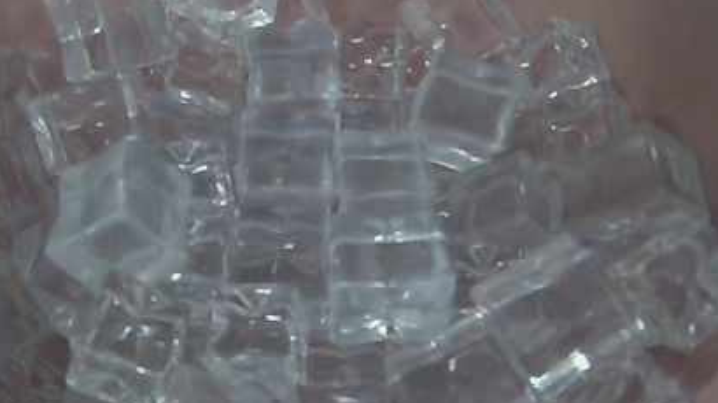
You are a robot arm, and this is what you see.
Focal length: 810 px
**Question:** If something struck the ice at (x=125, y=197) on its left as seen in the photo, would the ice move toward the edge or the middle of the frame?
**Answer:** the middle

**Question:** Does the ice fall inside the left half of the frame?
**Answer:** yes

